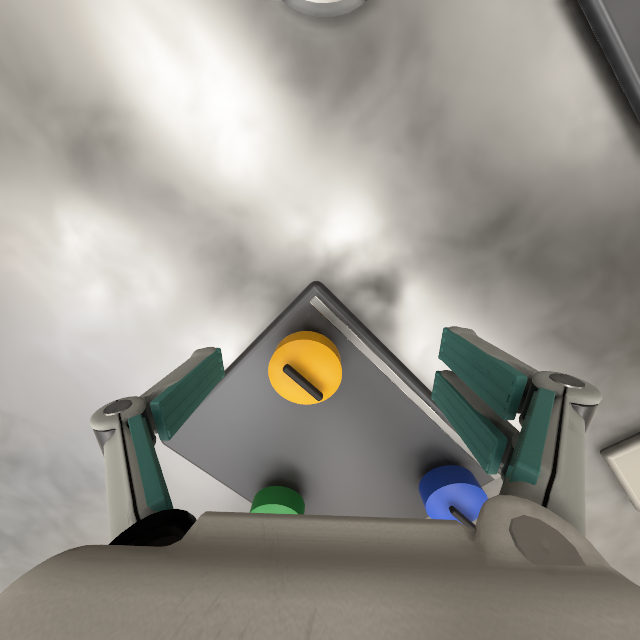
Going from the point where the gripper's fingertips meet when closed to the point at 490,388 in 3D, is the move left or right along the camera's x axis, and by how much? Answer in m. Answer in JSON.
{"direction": "right", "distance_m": 0.059}

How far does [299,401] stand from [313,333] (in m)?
0.050

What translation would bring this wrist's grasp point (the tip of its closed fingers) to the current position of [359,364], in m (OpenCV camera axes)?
(0.027, 0.012, 0.053)

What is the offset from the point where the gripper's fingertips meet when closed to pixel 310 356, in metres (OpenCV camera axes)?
(-0.011, 0.000, 0.020)

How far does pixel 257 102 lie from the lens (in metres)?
0.142

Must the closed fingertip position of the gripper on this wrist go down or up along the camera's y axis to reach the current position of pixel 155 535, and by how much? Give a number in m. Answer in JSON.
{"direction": "down", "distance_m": 0.017}

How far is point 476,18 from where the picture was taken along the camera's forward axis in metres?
0.127

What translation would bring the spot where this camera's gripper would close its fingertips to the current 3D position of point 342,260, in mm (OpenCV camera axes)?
(12, -69, 42)

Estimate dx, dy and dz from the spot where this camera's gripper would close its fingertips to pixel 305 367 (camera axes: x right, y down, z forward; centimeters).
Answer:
(-1.4, 0.7, 2.2)

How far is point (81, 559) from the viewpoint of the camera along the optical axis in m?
0.029

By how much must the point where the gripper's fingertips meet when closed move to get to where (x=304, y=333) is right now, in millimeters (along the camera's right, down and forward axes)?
(-16, -15, 33)

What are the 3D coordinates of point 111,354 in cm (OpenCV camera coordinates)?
(-18.7, 3.1, 20.2)

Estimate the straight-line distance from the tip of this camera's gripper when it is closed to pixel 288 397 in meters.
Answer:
0.054

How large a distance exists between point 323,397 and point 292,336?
0.049 metres

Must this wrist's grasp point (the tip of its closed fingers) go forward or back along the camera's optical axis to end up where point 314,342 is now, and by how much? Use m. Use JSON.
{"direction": "forward", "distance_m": 0.022}

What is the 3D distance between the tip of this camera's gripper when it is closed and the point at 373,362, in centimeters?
6.3

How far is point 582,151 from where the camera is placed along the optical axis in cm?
14.5

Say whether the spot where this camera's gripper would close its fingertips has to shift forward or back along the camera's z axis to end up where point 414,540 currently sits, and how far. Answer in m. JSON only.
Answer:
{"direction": "back", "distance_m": 0.094}

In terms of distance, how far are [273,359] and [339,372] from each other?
0.046m

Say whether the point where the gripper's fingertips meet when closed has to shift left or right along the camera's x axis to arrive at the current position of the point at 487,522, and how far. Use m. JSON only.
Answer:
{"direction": "right", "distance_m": 0.021}
